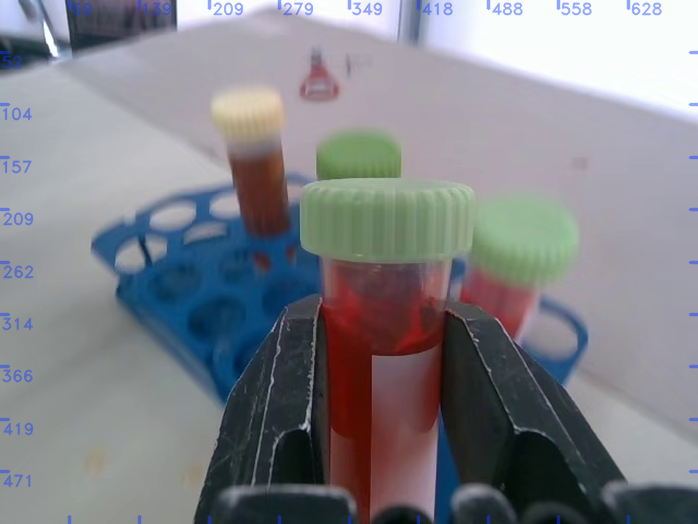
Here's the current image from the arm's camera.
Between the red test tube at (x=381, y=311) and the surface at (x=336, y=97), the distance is 455 mm.
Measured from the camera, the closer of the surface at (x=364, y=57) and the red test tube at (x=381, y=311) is the red test tube at (x=381, y=311).
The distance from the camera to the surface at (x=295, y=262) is 234 mm.
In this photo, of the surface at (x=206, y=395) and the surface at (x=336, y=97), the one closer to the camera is the surface at (x=206, y=395).
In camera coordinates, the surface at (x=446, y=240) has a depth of 73 mm.
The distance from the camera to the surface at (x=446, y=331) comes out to 87 mm.
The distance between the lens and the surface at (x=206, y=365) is 191 mm.
